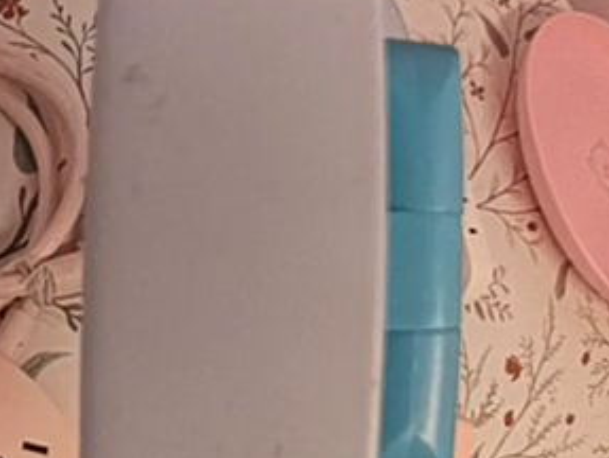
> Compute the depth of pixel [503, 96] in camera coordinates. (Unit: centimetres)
40.0 cm
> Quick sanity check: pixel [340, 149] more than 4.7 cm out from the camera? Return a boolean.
True
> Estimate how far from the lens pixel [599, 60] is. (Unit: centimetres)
44.6 cm
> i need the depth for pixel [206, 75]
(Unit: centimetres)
6.3 cm
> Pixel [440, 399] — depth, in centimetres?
8.9 cm
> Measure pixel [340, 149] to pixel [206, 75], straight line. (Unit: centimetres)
1.4 cm
